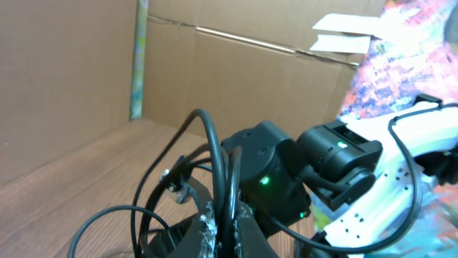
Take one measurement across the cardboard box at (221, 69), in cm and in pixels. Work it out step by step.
Actual size ≈ 80.9 cm
Endpoints: (145, 69), (353, 69)
Size in the image = 353 - 145 = 208 px
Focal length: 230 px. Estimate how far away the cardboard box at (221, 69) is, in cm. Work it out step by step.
Distance = focal length × actual size / size in the image = 230 × 80.9 / 208 = 89.5 cm
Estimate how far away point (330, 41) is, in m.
0.781
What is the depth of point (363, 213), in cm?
39.1
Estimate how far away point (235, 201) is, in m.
0.089
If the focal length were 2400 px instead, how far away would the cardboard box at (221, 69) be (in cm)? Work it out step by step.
Distance = focal length × actual size / size in the image = 2400 × 80.9 / 208 = 933.5 cm
